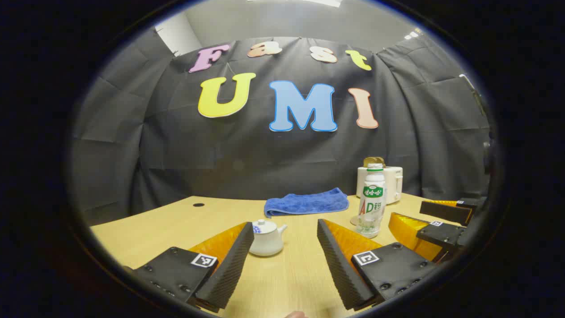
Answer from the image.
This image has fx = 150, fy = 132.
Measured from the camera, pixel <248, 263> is 20.1 centimeters away.
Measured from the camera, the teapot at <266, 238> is 23.0 centimeters away.
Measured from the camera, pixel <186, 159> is 66.3 centimeters away.
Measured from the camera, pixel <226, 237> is 9.9 centimeters away.
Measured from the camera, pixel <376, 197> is 24.0 centimeters away.
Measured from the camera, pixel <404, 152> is 61.5 centimeters away.
